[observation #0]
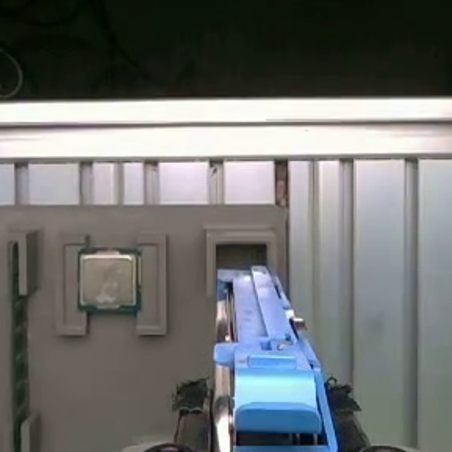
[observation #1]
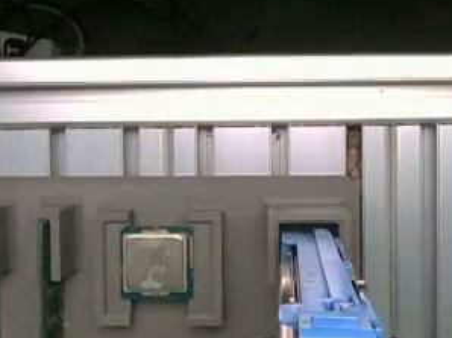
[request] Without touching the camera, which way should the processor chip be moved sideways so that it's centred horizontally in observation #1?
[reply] right
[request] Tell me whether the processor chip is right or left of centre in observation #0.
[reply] left
